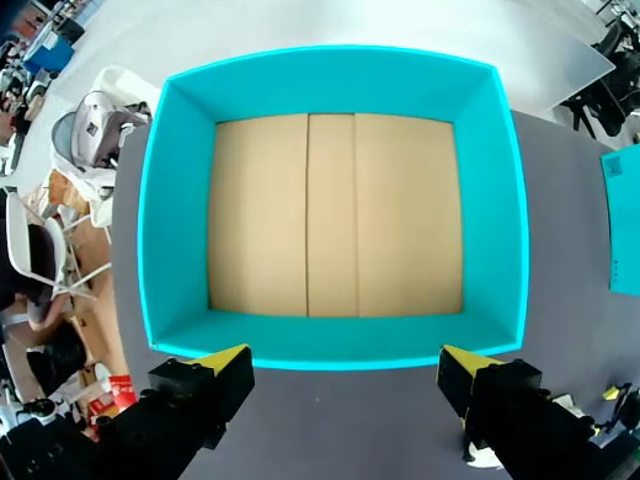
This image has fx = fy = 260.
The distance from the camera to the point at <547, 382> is 29 centimetres.
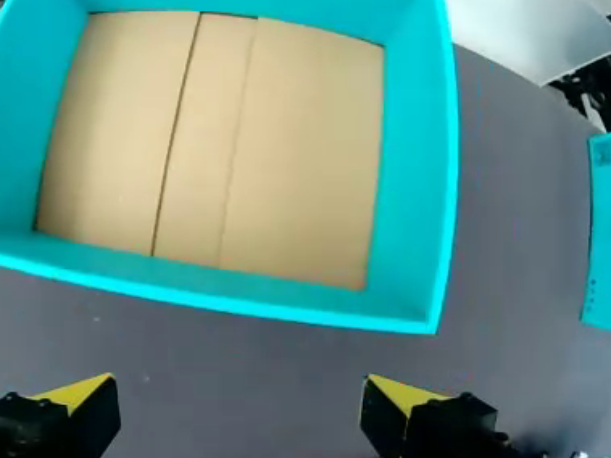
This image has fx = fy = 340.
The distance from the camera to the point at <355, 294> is 30 centimetres.
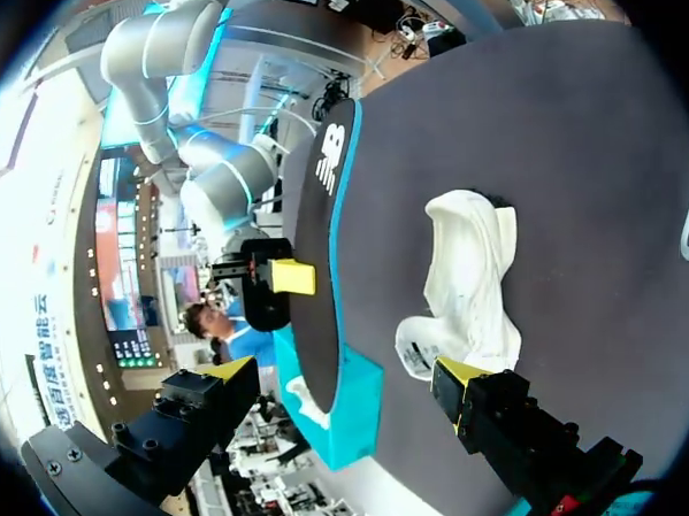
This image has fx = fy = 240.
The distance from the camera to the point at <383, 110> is 46 centimetres.
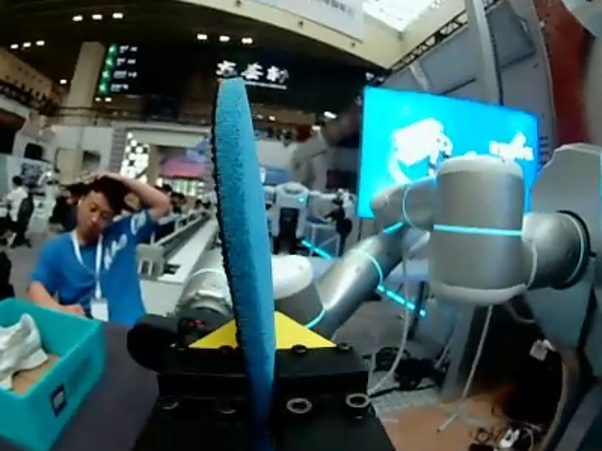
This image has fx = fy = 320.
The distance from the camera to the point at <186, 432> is 6 centimetres.
